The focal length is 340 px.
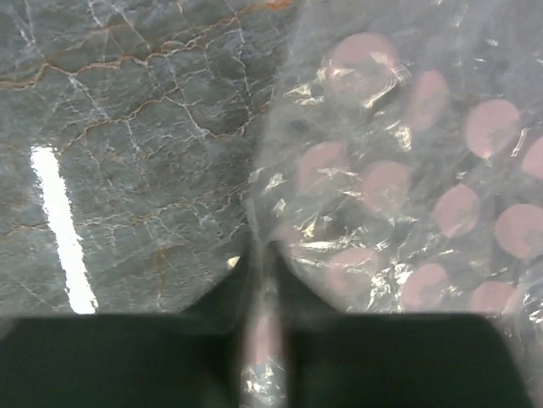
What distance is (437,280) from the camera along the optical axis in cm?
18.4

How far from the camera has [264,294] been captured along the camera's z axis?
168mm

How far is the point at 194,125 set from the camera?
13.7 centimetres

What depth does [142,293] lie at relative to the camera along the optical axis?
0.15 meters

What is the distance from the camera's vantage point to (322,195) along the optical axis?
15.8 centimetres

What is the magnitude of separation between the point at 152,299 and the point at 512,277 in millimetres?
195

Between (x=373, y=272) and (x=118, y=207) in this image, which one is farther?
(x=373, y=272)

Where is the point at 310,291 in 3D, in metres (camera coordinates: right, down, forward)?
(0.011, 0.024, 0.093)

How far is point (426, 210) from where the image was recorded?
6.71 inches

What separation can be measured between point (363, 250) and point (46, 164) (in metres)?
0.14

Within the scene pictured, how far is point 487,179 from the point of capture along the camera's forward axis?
172 millimetres

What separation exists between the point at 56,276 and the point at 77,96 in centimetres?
7.6

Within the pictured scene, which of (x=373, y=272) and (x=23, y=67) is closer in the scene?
(x=23, y=67)

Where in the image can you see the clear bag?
[408, 169]

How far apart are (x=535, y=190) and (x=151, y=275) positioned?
0.20 metres

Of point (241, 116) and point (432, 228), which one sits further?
point (432, 228)

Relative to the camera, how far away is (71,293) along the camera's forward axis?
0.15 m

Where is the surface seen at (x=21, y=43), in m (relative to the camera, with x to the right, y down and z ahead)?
(-0.086, -0.055, 0.115)

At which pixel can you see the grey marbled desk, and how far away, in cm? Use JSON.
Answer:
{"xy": [121, 125], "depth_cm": 13.0}
